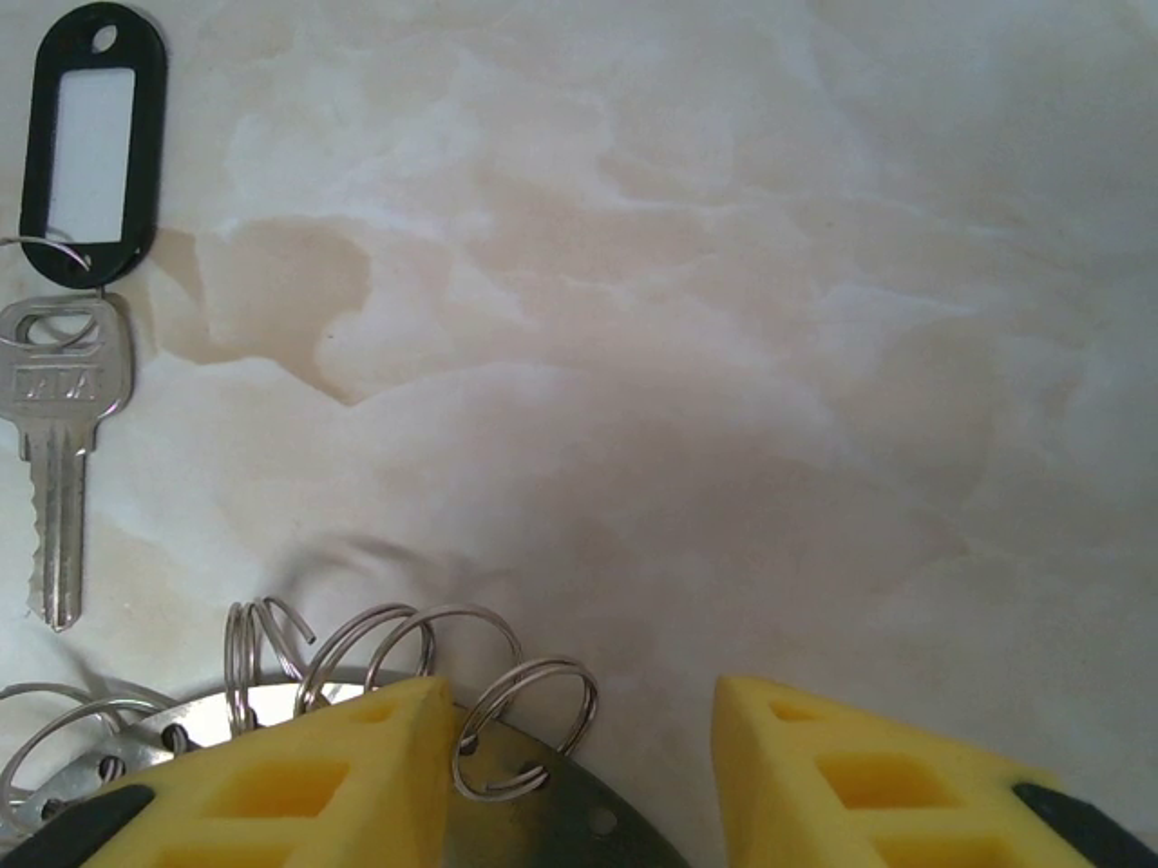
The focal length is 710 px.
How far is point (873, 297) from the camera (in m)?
0.11
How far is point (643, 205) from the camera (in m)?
0.11
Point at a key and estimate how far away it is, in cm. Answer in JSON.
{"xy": [58, 389], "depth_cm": 11.5}
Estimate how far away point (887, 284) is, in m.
0.11
